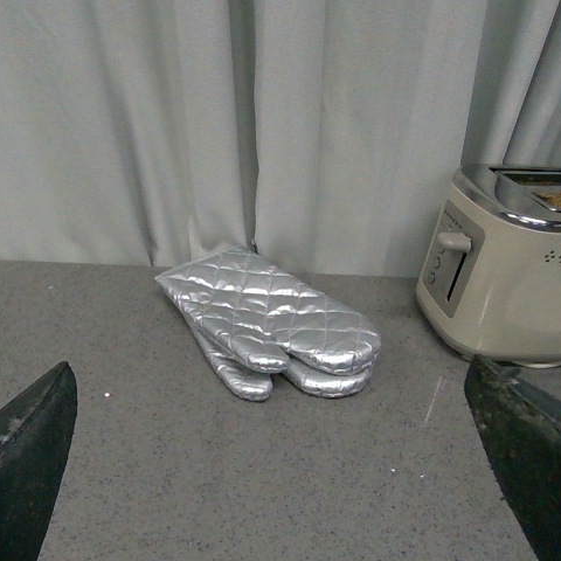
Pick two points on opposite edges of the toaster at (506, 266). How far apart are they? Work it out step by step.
Physical span ≈ 22.6 cm
Edge pixels: (506, 166), (506, 359)
Apparent span = 359 − 166 = 193 px
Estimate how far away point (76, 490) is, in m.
0.383
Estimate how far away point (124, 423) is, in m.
0.445
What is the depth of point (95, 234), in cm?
67.4
